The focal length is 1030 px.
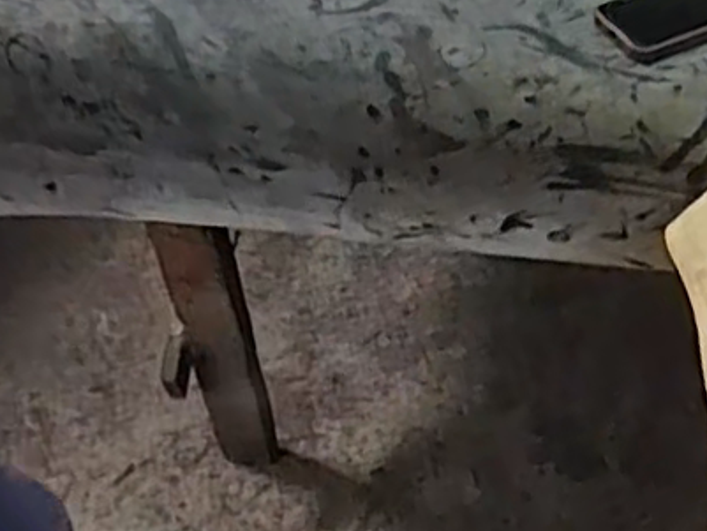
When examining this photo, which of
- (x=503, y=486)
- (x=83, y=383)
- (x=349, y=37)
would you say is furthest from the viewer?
(x=83, y=383)

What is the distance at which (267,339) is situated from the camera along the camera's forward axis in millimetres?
1679

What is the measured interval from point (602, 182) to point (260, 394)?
72.0cm

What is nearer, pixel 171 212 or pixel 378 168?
pixel 378 168

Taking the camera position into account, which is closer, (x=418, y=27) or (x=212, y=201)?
(x=418, y=27)

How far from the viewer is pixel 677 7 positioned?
2.820 ft

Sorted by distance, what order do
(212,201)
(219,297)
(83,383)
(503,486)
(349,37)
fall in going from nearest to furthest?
(349,37) → (212,201) → (219,297) → (503,486) → (83,383)

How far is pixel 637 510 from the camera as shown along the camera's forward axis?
4.483 feet

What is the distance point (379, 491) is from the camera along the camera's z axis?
146.6cm

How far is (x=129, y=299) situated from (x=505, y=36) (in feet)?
3.581

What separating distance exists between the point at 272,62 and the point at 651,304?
83.6 cm

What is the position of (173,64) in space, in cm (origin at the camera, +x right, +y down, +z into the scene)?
(-15.4, -17.6, 93.0)

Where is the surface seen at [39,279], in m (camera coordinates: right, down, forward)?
(-0.521, 0.022, 1.850)

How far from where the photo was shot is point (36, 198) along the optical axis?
1.114 m

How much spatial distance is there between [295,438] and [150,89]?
77.1 centimetres

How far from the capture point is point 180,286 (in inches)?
50.01

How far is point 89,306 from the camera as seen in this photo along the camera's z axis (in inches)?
71.56

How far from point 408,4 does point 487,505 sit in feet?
2.578

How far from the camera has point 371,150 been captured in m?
0.886

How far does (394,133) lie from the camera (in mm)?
859

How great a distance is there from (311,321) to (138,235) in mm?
342

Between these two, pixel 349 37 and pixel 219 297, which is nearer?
pixel 349 37

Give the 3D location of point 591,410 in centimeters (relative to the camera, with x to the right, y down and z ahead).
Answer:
(34.3, 21.0, 146.5)
